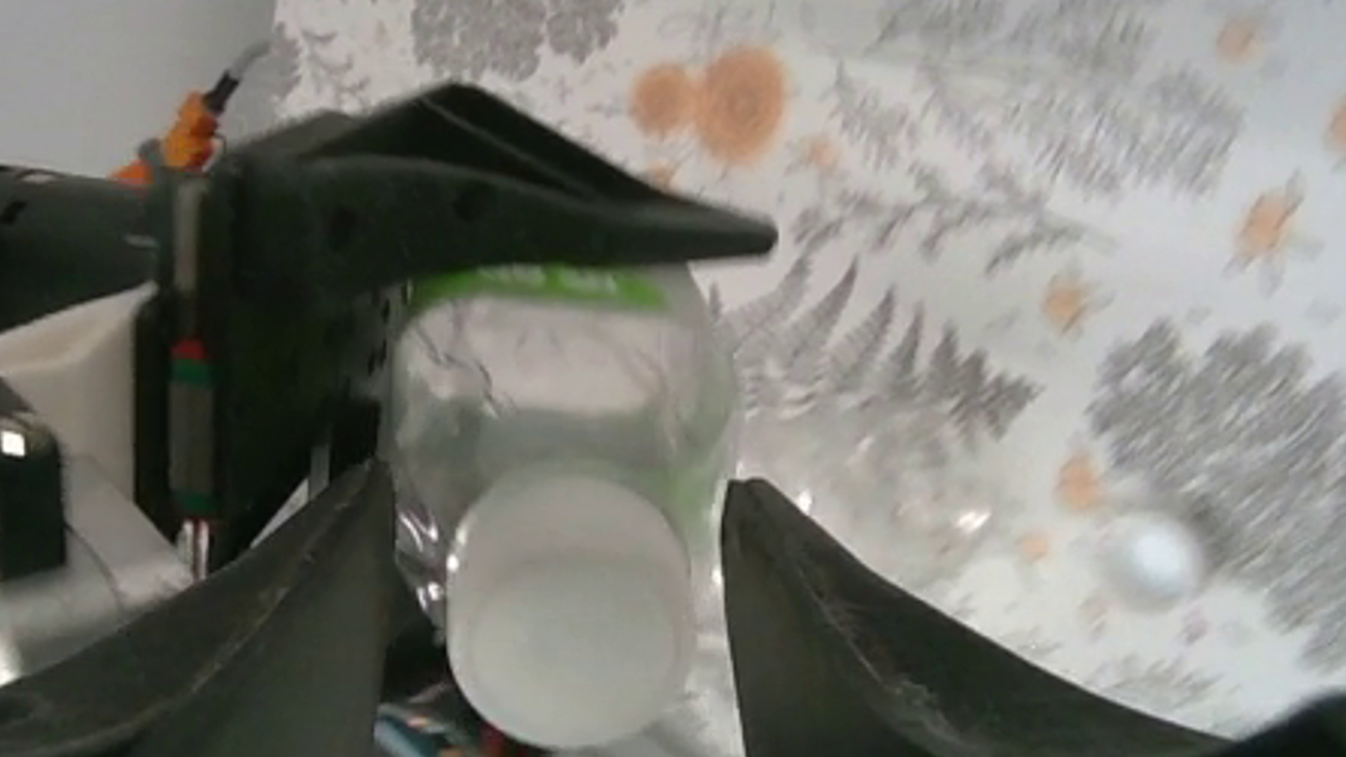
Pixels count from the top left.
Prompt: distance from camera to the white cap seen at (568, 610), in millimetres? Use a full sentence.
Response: The z-distance from the camera to the white cap seen at (568, 610) is 146 millimetres.

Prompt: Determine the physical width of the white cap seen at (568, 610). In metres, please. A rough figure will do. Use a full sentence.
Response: From the image, the width of the white cap seen at (568, 610) is estimated at 0.03 metres.

